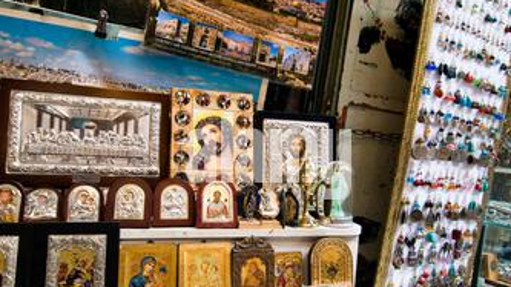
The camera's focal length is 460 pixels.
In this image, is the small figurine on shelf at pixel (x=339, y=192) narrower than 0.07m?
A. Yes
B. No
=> A
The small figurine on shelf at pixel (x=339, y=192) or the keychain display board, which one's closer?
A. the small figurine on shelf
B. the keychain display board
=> A
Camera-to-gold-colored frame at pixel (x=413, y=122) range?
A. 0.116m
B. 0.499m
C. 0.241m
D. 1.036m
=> D
